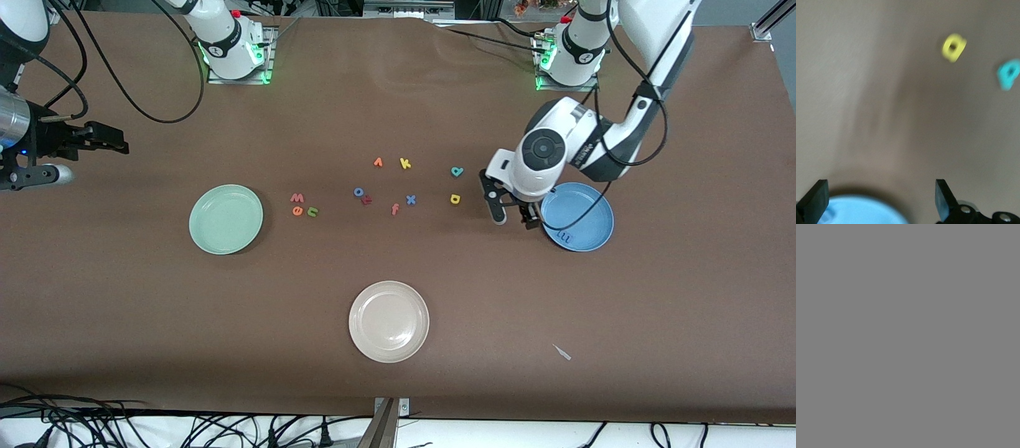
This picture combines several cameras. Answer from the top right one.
- the teal letter @ 1010,73 max extent: 4 centimetres
- the teal letter @ 1010,73 span across: 3 centimetres
